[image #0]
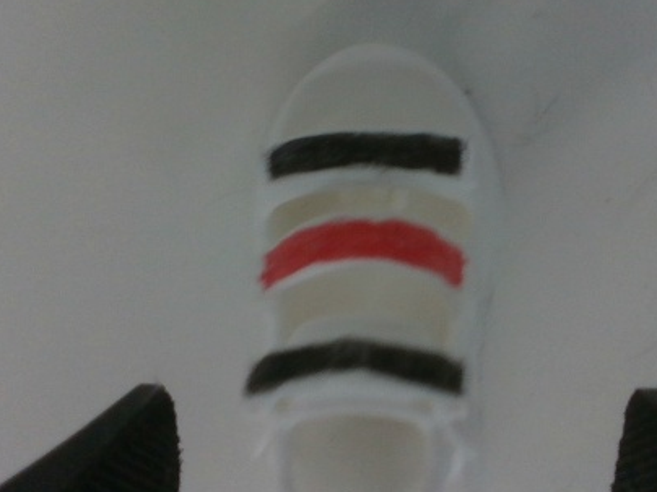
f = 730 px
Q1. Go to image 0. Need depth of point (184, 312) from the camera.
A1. Its depth is about 177mm.

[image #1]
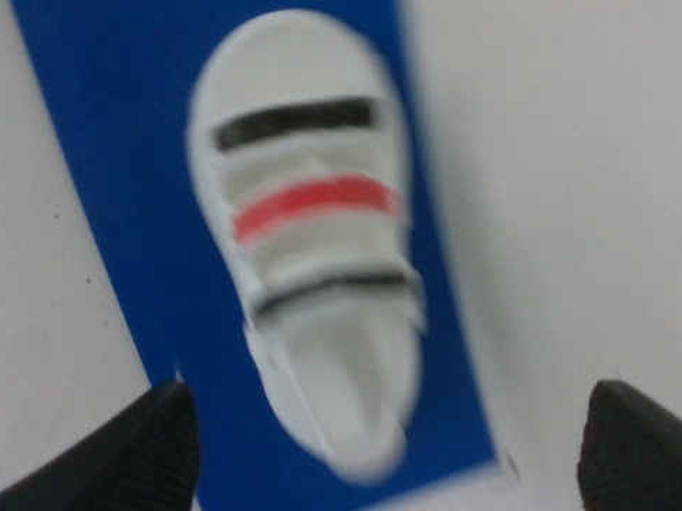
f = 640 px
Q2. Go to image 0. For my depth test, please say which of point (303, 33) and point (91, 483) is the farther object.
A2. Point (303, 33) sits farther back.

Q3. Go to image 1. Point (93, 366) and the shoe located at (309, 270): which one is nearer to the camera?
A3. It's the shoe located at (309, 270).

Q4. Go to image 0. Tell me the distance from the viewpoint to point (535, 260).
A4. It's 171mm away.

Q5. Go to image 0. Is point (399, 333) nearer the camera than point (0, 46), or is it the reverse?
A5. Point (399, 333) is closest.

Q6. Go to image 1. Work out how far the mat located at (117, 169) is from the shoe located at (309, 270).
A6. 65mm

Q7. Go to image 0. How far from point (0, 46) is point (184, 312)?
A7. ~80mm

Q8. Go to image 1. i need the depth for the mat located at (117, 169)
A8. Looks like 186mm.

